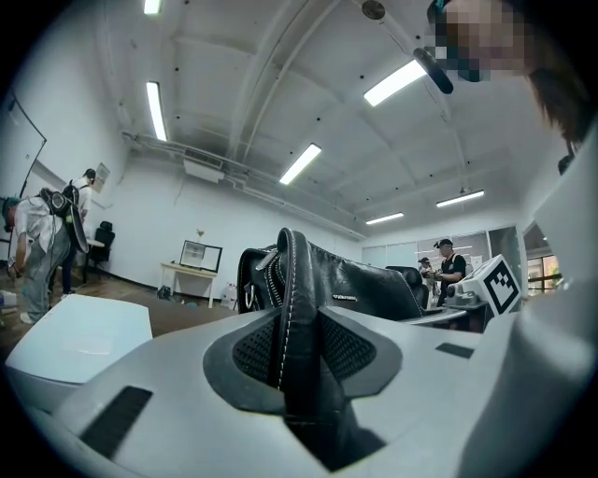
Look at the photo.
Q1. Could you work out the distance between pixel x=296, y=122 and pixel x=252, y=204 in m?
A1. 2.35

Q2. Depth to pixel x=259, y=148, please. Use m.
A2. 2.99

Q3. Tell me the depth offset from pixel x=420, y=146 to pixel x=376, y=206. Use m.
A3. 2.60

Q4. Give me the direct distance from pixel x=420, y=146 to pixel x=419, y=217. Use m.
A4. 2.70

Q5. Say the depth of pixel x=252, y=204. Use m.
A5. 3.78

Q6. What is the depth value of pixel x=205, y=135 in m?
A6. 2.37

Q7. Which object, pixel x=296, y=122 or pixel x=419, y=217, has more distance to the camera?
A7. pixel x=419, y=217

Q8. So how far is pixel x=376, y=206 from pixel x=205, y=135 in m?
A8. 5.57

